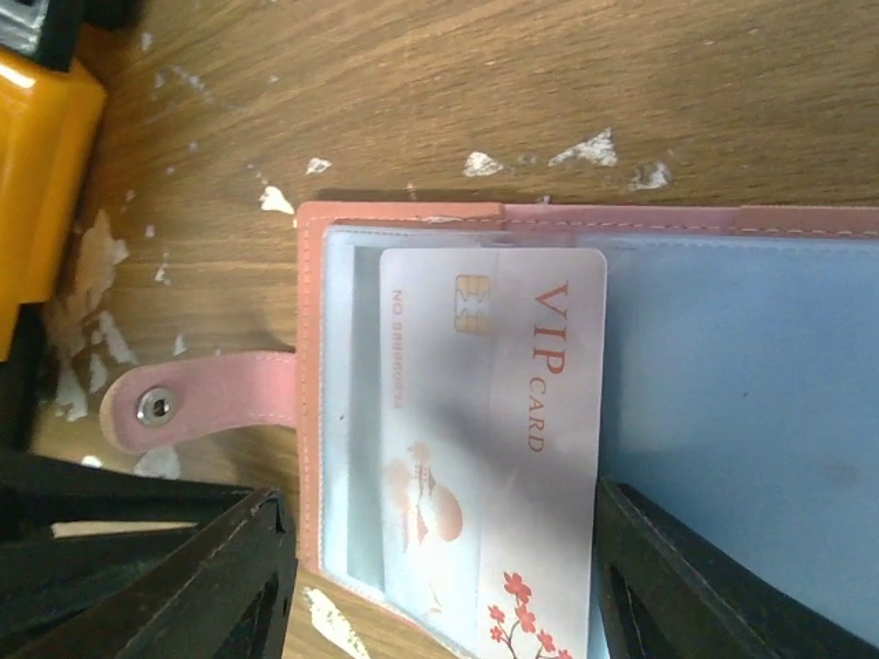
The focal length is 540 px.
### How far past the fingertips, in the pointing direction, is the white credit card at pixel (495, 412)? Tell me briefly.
Roughly 1.3 centimeters.

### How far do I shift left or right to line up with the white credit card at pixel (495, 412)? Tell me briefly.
That's 1.0 centimeters right.

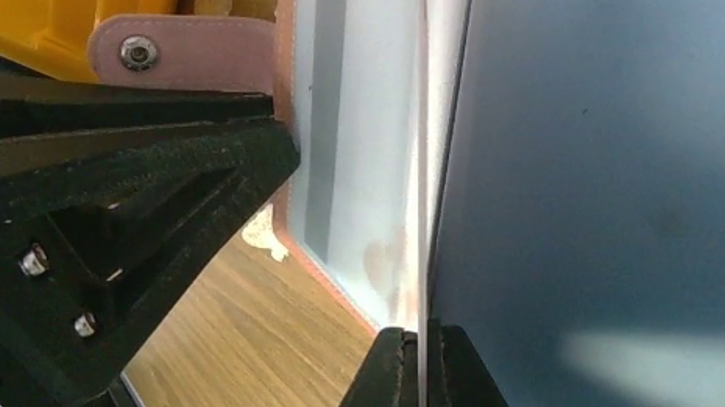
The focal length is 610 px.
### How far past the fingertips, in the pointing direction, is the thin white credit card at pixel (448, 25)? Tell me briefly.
Roughly 3.6 centimeters.

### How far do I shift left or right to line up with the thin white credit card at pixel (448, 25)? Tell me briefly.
That's 0.4 centimeters right.

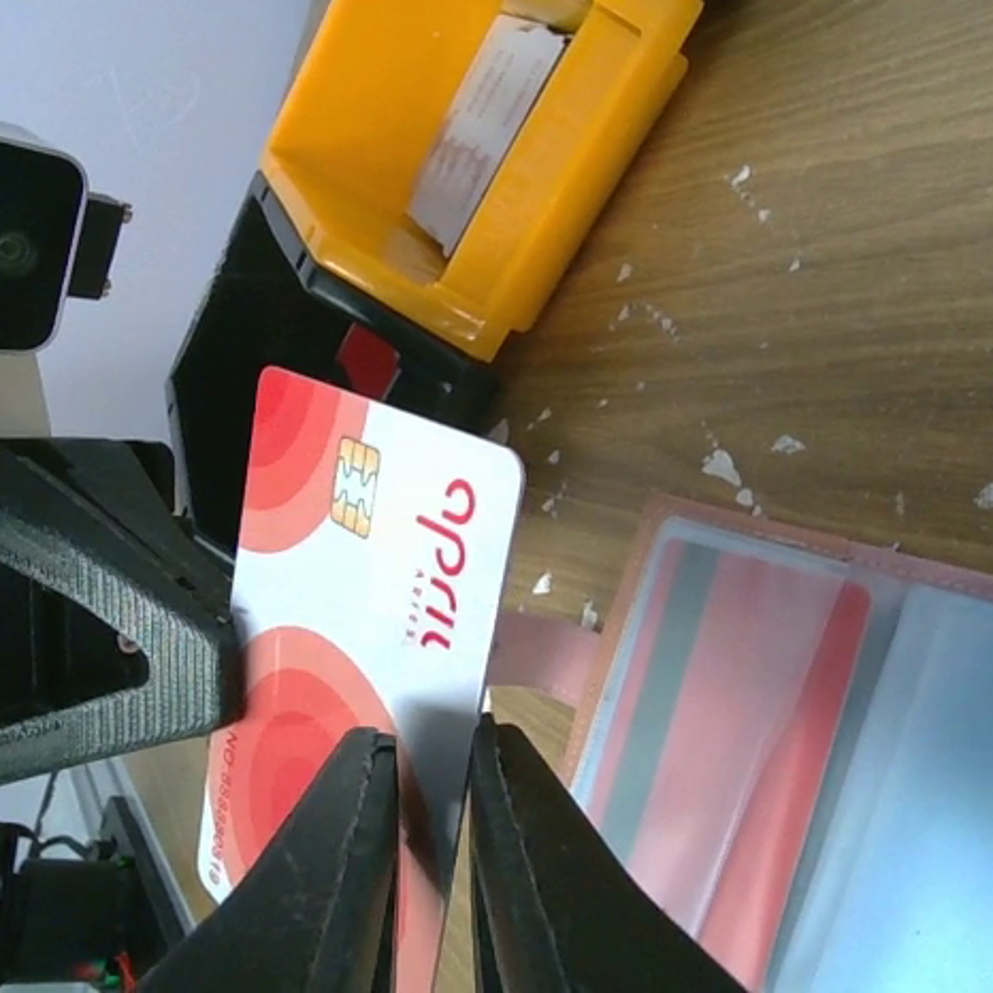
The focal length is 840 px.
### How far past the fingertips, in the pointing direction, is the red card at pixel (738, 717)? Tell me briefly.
Roughly 6.8 centimeters.

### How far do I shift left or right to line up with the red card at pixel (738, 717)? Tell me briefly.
That's 6.6 centimeters right.

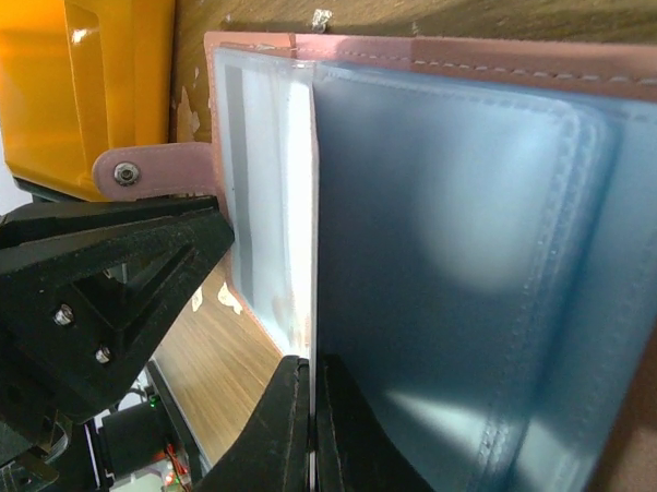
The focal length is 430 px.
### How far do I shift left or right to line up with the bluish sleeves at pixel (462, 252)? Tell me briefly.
That's 2.6 centimeters right.

